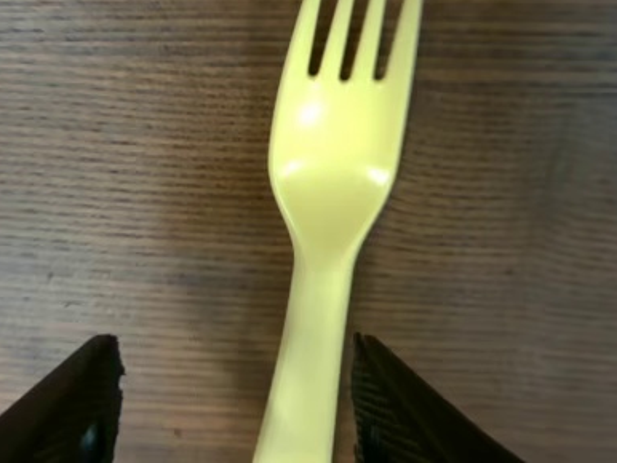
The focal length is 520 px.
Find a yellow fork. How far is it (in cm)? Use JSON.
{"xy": [339, 118], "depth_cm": 10.0}
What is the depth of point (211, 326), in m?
0.124
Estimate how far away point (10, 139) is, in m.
0.108
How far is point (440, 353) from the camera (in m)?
0.125
